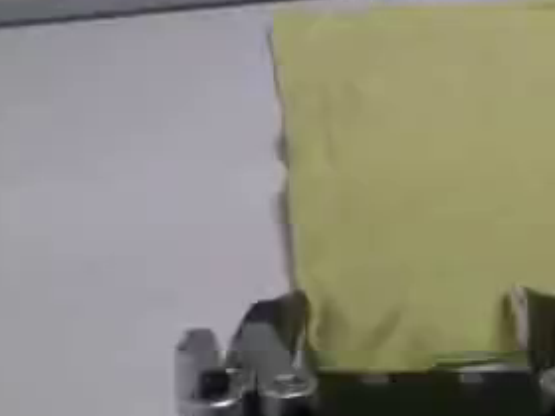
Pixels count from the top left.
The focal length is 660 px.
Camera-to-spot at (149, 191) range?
13.0 inches
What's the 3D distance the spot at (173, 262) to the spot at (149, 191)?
2.5 inches
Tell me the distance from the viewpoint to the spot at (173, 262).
10.9 inches
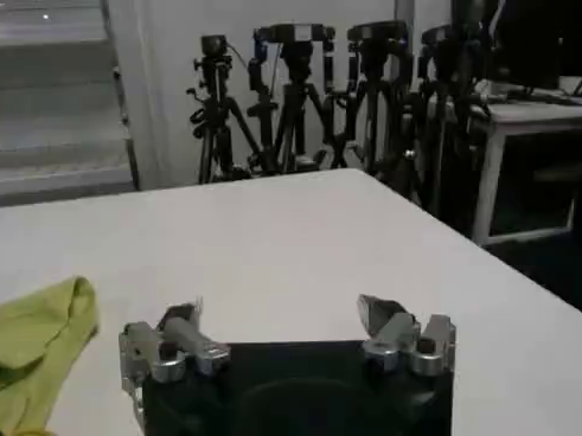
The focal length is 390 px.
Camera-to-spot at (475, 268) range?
16.4 inches
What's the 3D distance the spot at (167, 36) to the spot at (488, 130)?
48.6 inches
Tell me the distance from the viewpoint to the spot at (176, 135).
63.2 inches
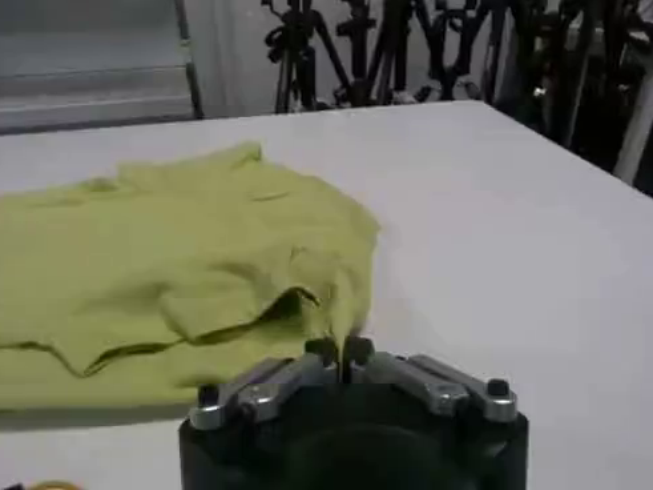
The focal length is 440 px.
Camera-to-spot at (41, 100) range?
42.1 inches
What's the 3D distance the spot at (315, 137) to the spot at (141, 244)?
11.0 inches
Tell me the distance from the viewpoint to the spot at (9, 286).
11.5 inches
